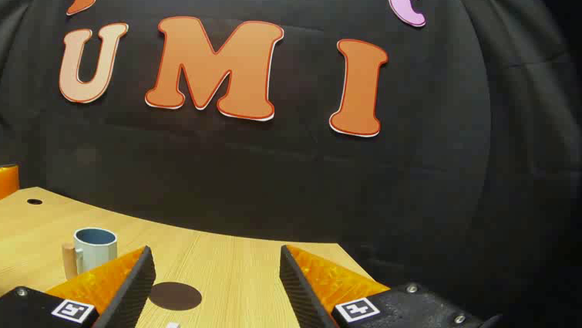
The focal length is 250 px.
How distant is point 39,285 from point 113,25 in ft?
2.54

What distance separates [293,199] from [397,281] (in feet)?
1.70

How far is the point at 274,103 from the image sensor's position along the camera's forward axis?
1.929 feet

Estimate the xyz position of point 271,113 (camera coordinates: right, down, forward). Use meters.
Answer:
(-0.041, -0.136, 0.590)

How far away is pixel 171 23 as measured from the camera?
1.724ft

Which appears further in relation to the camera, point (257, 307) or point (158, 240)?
point (158, 240)

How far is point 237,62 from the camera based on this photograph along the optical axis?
0.56m

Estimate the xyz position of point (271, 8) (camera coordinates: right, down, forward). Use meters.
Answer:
(-0.013, -0.449, 0.545)

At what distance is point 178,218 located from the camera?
2.056 feet

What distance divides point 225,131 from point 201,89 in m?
0.13

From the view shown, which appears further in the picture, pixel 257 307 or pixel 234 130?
pixel 234 130

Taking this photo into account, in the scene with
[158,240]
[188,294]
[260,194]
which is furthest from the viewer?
[260,194]

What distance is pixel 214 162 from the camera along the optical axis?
607 millimetres

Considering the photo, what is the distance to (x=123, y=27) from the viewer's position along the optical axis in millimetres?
515

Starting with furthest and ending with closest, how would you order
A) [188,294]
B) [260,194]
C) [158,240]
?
[260,194]
[158,240]
[188,294]

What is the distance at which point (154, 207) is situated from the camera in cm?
61.7

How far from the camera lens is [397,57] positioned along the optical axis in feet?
1.93

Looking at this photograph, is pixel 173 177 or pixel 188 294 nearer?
pixel 188 294

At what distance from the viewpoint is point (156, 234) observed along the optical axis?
521 mm

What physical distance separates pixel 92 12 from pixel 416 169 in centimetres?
111.7

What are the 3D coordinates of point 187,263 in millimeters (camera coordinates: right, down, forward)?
(-183, 218, 422)

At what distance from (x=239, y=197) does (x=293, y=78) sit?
0.36 metres

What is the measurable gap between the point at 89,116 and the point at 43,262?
0.53m
